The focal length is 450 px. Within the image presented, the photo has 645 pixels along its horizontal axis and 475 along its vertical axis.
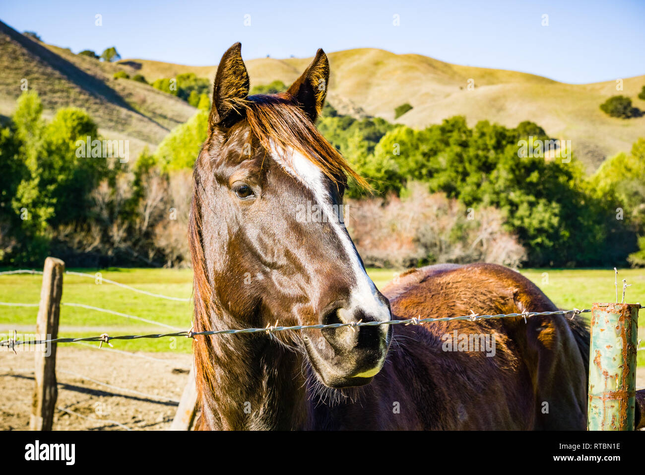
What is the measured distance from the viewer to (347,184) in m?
2.10

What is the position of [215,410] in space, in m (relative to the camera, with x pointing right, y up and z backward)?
(-0.48, -0.78, -2.03)

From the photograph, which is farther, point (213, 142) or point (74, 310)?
point (74, 310)

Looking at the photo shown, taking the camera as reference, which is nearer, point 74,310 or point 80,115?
point 74,310

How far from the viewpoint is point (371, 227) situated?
30000mm

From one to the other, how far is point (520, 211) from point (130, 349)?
104 feet

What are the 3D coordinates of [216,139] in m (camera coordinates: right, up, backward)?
(-0.48, 0.44, -2.05)

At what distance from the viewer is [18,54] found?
74.6m

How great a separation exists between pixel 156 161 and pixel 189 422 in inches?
1404

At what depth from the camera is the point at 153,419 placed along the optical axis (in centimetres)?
598

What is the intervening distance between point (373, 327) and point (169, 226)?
29155 mm

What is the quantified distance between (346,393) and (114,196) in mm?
33339

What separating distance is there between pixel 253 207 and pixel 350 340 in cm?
69

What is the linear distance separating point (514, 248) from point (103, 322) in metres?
26.6

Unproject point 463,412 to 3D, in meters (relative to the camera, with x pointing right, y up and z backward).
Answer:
(0.87, -1.07, -2.77)

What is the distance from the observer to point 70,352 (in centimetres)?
1010

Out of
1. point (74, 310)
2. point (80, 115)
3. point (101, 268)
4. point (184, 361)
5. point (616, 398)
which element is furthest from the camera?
point (80, 115)

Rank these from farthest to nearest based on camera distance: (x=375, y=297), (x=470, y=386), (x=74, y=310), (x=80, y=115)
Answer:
(x=80, y=115), (x=74, y=310), (x=470, y=386), (x=375, y=297)

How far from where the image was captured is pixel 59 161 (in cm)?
3103

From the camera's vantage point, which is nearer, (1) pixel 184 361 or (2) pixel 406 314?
(2) pixel 406 314

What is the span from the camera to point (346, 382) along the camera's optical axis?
5.18 ft

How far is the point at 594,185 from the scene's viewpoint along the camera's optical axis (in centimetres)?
4216

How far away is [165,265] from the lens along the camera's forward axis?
30.4m
